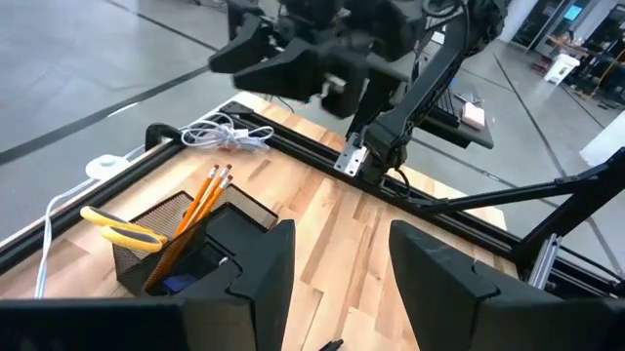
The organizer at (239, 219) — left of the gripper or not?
Yes
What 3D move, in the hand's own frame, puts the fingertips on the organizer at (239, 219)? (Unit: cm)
Go 13.9cm left, 19.2cm down and 38.0cm forward.
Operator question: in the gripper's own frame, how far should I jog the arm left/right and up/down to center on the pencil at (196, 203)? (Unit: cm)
The gripper should go 16.2cm left and 11.2cm down.
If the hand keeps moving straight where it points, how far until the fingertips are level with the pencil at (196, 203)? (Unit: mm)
271mm ahead.
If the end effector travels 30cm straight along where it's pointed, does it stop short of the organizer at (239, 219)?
Yes
